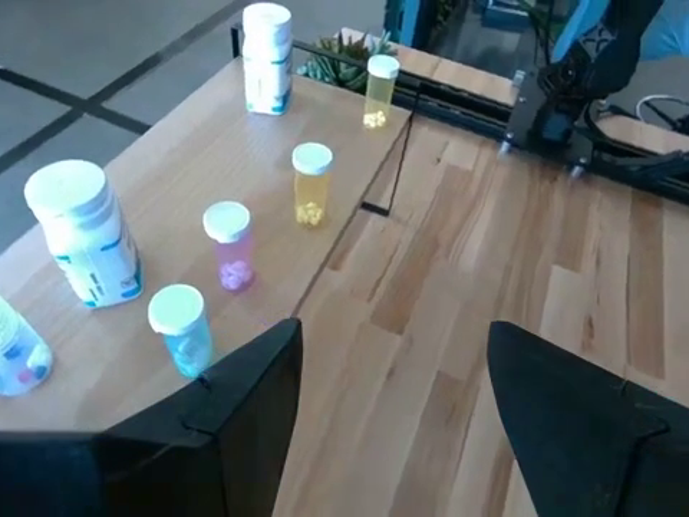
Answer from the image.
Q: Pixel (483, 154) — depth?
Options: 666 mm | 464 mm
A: 666 mm
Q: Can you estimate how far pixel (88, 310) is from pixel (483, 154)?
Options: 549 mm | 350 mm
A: 549 mm
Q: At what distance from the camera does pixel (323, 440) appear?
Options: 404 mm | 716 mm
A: 404 mm
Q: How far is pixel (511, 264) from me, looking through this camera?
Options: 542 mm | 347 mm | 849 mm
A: 542 mm
